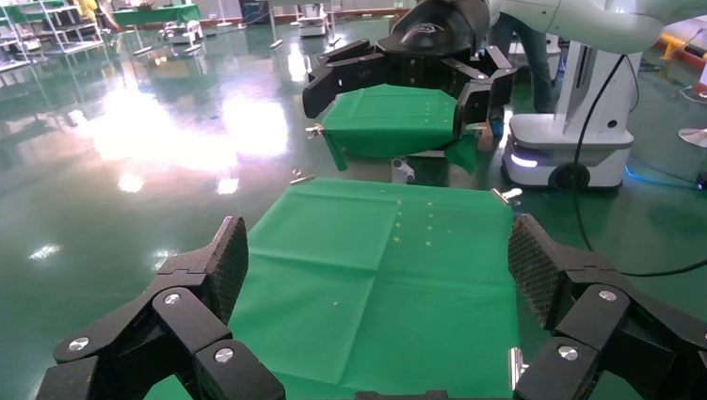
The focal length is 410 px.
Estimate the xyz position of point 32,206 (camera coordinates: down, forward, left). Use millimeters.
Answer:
(40, 2386, 1897)

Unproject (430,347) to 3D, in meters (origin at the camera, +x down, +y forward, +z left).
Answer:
(0.243, 0.668, -0.127)

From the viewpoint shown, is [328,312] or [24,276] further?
[24,276]

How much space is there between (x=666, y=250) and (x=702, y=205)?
0.55m

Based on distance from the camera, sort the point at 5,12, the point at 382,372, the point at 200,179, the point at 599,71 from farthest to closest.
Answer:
the point at 5,12, the point at 200,179, the point at 599,71, the point at 382,372

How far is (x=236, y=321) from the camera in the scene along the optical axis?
2.434 feet

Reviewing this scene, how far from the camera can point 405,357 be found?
0.66 metres

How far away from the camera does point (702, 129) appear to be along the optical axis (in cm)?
275.1

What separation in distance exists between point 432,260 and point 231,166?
218.5 cm

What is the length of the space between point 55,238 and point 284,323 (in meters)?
2.00

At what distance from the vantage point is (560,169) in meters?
2.13

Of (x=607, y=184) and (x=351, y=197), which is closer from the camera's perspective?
(x=351, y=197)

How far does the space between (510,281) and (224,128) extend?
297.9 cm

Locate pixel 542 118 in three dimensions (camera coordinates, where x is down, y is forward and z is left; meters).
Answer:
(-0.467, 2.348, -1.081)

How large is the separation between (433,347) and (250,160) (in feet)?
7.82

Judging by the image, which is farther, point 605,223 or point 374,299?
point 605,223

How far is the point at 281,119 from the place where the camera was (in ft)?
11.41

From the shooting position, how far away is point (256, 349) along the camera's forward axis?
0.69m

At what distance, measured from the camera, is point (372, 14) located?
6.88m

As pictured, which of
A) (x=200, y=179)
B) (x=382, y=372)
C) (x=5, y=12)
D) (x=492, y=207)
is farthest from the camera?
(x=5, y=12)

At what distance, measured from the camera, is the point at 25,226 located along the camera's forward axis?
2.21 meters

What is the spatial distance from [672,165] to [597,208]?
820 mm

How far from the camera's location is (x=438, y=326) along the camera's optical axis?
0.70 meters
